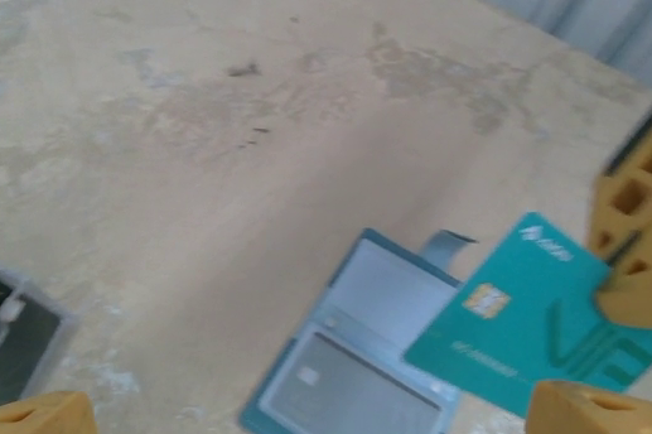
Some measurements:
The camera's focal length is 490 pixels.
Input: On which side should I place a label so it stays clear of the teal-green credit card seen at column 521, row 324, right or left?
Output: left
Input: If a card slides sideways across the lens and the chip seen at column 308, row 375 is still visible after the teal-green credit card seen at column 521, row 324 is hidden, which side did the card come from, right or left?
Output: right
